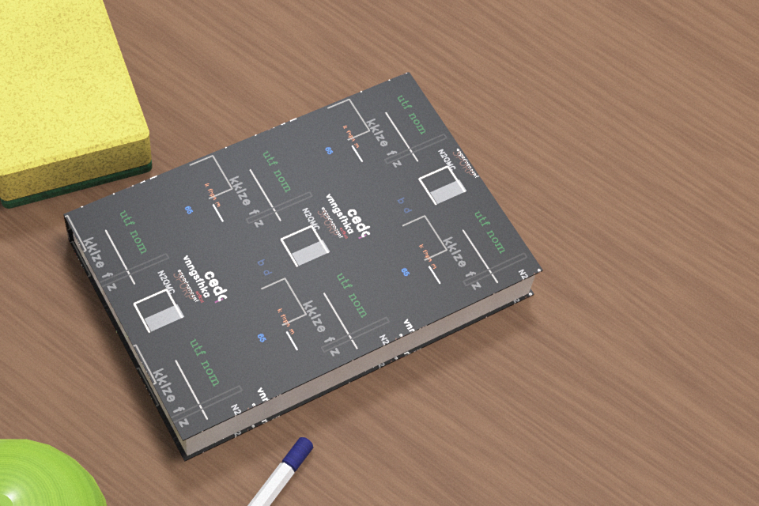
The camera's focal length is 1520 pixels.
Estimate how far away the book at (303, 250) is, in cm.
70.2
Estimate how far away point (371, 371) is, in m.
0.670
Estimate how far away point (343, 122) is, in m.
0.705
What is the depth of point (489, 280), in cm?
67.1
